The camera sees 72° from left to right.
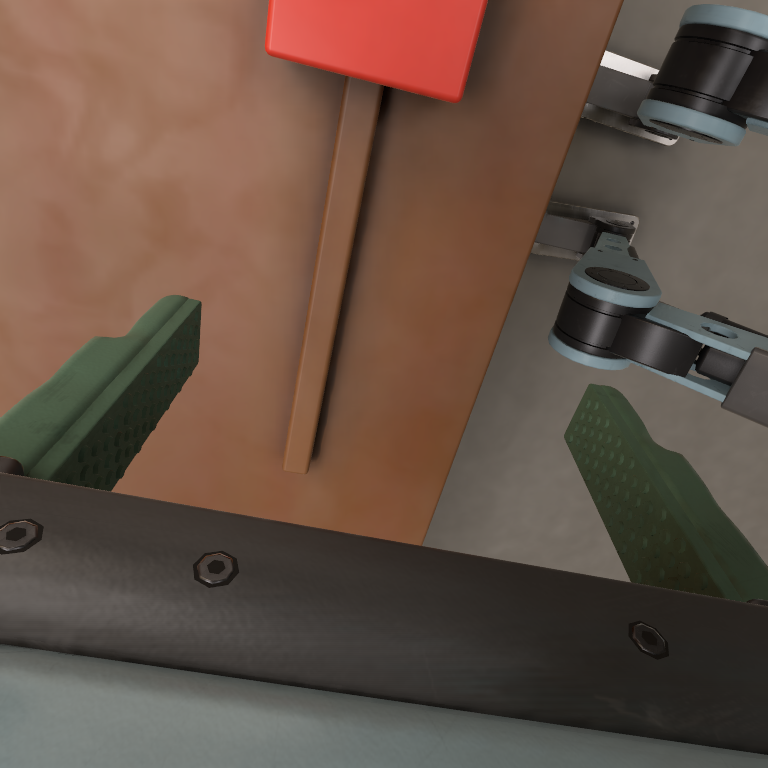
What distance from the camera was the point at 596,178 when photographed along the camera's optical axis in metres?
0.919

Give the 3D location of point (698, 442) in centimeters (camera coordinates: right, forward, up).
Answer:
(72.7, 122.2, -13.5)

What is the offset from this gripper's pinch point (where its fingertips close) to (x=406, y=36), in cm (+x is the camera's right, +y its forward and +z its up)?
(0.3, -1.4, 8.8)

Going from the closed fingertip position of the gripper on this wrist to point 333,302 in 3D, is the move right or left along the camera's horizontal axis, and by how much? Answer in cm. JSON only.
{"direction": "left", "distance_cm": 2.2}

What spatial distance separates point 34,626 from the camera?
0.048 m

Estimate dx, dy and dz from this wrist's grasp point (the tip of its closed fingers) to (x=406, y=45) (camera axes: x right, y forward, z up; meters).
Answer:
(0.003, -0.013, 0.086)

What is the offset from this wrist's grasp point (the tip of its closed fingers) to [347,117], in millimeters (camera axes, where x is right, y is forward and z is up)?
(-14, 11, 79)

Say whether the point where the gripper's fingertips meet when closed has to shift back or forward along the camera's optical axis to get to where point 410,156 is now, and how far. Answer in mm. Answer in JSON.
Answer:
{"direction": "forward", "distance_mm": 27}

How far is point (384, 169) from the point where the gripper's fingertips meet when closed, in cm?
7.6

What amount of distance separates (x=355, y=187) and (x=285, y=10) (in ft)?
0.172

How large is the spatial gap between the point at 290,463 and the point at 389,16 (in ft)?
0.550

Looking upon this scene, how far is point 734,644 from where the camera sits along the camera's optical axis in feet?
0.211

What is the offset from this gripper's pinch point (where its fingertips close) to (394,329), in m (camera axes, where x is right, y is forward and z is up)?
(0.001, 0.060, 0.019)

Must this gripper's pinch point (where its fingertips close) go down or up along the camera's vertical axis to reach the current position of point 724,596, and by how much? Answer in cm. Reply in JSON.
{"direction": "down", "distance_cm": 4.0}

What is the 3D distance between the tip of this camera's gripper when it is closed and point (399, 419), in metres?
0.085

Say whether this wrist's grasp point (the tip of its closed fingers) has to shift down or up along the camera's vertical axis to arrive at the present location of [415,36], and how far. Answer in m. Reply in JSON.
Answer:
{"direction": "up", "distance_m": 0.088}

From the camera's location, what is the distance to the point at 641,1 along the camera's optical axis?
2.595 ft

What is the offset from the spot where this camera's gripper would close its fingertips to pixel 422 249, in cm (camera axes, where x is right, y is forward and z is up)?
(1.1, 4.3, 4.7)

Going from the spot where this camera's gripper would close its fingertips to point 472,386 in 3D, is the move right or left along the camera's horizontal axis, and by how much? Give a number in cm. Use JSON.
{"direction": "right", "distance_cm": 3.5}
